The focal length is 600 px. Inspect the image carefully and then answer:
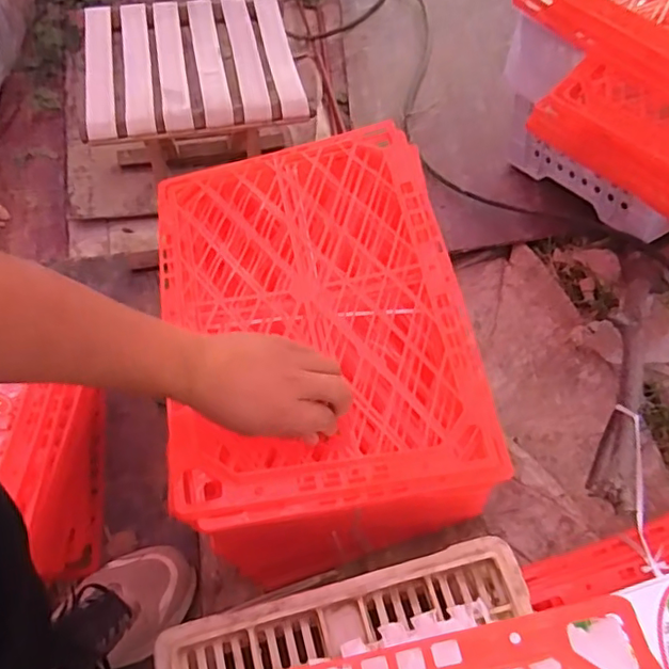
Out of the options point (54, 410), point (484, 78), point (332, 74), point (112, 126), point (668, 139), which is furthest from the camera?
point (332, 74)

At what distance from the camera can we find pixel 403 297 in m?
0.637

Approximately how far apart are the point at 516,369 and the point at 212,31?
0.660m

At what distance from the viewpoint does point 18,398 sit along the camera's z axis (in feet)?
2.100

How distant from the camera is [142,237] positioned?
41.00 inches

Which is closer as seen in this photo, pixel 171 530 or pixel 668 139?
pixel 668 139

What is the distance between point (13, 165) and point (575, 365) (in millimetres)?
1062

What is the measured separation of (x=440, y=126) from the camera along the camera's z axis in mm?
1080

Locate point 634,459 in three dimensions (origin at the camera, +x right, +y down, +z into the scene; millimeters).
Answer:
(280, 117, 565)

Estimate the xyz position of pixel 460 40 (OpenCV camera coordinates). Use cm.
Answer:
(24.4, -57.1, 120.9)

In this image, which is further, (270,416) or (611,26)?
(611,26)

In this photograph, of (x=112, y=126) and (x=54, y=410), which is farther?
(x=112, y=126)

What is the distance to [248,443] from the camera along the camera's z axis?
53.8 centimetres

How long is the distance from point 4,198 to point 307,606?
978mm

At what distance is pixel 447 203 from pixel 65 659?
0.821 metres

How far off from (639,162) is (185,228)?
474mm

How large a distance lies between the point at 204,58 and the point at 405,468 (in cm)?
65.8

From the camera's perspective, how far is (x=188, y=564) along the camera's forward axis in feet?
2.327

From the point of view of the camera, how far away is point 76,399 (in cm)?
71.1

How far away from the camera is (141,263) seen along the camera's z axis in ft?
3.171

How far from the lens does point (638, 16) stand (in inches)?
24.27

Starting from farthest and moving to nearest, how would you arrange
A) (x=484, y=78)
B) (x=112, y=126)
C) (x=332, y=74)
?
(x=332, y=74) → (x=484, y=78) → (x=112, y=126)

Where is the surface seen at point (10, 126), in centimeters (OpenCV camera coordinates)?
(-65.3, -41.7, 120.9)
